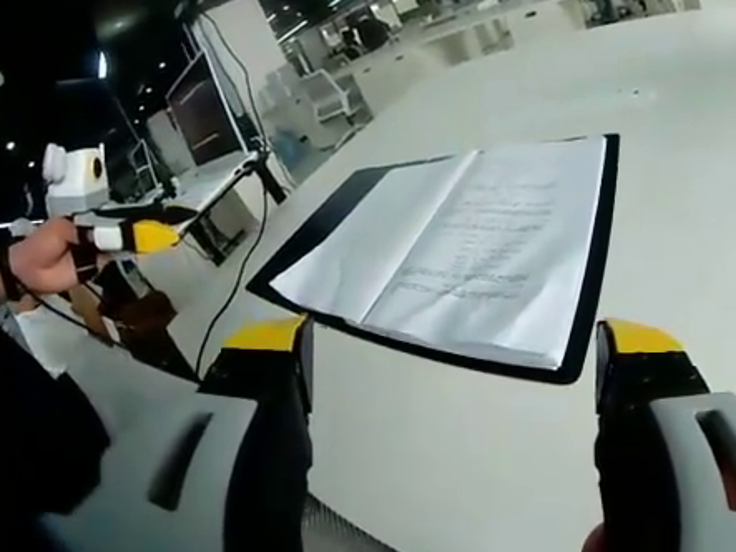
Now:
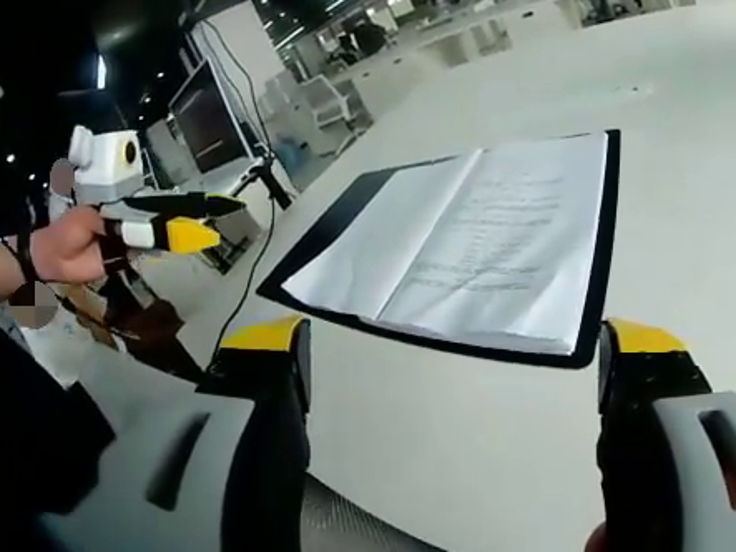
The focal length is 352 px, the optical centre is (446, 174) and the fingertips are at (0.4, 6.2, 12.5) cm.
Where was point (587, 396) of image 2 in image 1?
[582, 399]
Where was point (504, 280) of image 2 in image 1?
[492, 287]
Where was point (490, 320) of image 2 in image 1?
[477, 329]
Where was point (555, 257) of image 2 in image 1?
[546, 265]
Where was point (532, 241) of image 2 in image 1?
[523, 248]
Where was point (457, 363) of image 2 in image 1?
[443, 372]
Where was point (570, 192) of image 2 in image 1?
[564, 197]
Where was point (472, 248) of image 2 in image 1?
[462, 253]
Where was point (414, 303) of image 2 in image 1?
[400, 308]
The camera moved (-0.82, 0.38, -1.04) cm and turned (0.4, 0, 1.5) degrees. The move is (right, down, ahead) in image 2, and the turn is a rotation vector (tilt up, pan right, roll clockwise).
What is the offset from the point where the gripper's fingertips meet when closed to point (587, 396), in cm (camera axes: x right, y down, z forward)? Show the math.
Same point in image 1: (582, 399)
Lens distortion: too large to triangulate
Depth by eye ~ 17.7 cm
Right of the camera ~ 8.9 cm
Down from the camera ~ 14.1 cm
Offset = (right, down, depth) - fingertips = (8.9, 14.1, 17.7) - (0.4, 6.2, 12.5) = (8.5, 7.9, 5.2) cm
Would closing now pinch that exact spot? no
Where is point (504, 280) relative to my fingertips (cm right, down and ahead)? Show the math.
Same point in image 1: (492, 287)
Lens distortion: small
With the camera's turn undone = (492, 287) rotated by (-0.4, 0, -1.5) degrees = (495, 288)
Disparity in x = 495 - 504 = -9 px, too small to triangulate
Depth by eye ~ 28.5 cm
Right of the camera ~ 4.9 cm
Down from the camera ~ 8.9 cm
Offset = (right, down, depth) - fingertips = (4.9, 8.9, 28.5) - (0.4, 6.2, 12.5) = (4.5, 2.7, 16.0) cm
Would closing now pinch that exact spot? no
